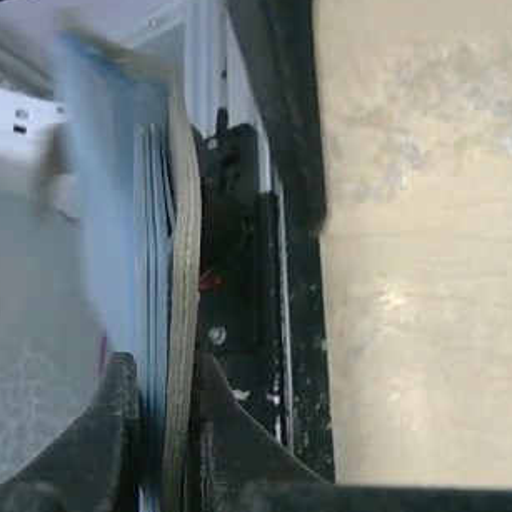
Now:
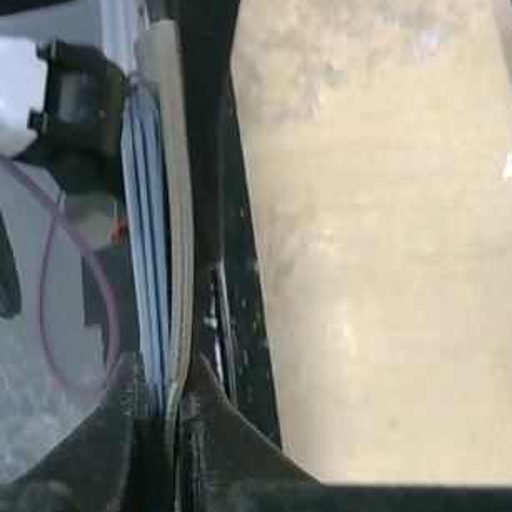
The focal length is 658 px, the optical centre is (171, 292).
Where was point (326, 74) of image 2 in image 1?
[411, 156]
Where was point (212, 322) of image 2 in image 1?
[275, 399]
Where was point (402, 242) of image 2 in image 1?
[483, 339]
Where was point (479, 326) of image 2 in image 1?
out of view
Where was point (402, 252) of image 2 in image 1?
[482, 350]
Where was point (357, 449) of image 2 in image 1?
out of view
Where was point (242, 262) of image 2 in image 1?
[309, 340]
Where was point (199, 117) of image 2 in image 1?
moved
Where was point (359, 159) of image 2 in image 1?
[441, 247]
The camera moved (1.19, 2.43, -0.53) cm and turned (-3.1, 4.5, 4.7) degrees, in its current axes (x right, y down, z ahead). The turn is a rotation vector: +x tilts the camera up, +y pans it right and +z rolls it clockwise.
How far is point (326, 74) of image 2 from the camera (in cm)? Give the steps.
Same point in image 1: (411, 156)
Lens distortion: small
Without the rotation = (411, 156) rotated by (3.1, -4.5, -4.7) degrees = (344, 105)
Shift in y = 105 - 74 = 31 px
Pixels from centre = 105 - 292 = -187 px
Depth = (focal length * move down - pixels from centre * move ahead) / shift = (658 * 2.43 - (-187) * (-0.53)) / 31 = (1598.94 - 99.11) / 31 = 1499.83 / 31 = 48.4 cm
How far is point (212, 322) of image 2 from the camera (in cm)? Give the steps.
Same point in image 1: (275, 399)
Lens distortion: small
Without the rotation = (275, 399) rotated by (3.1, -4.5, -4.7) degrees = (229, 355)
Shift in y = 355 - 322 = 33 px
Pixels from centre = 355 - 292 = 63 px
Depth = (focal length * move down - pixels from centre * move ahead) / shift = (658 * 2.43 - 63 * (-0.53)) / 33 = (1598.94 - (-33.39)) / 33 = 1632.33 / 33 = 49.5 cm
